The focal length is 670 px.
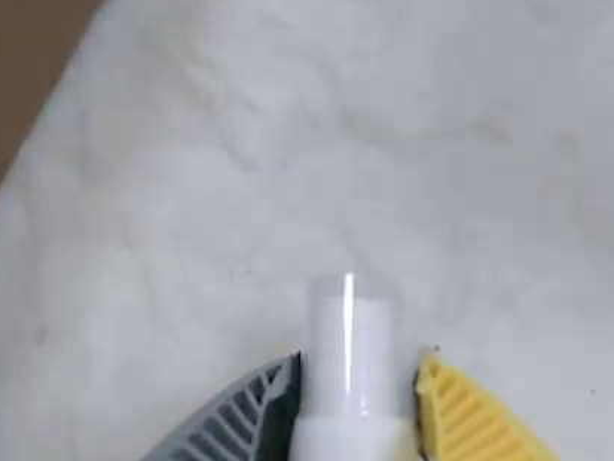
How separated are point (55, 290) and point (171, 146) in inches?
1.97

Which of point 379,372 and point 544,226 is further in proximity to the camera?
point 544,226

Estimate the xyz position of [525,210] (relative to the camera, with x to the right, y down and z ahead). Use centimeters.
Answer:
(5.4, -0.5, 16.2)

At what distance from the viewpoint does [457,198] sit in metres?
0.166

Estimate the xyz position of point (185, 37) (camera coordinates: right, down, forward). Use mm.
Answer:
(-31, -50, 184)

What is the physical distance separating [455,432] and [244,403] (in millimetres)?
36

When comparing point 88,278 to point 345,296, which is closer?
point 345,296

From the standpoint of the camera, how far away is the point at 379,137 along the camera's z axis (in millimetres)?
171

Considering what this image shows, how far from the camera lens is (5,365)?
0.622 ft

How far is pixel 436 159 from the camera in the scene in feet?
0.551

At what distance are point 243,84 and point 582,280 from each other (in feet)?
0.326

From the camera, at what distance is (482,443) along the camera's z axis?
102 mm

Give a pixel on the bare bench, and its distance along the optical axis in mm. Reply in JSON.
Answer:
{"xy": [564, 109], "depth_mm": 162}

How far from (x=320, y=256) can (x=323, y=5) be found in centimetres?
6.4

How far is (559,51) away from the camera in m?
0.163

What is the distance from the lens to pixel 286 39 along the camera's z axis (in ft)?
0.584

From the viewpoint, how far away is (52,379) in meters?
0.186
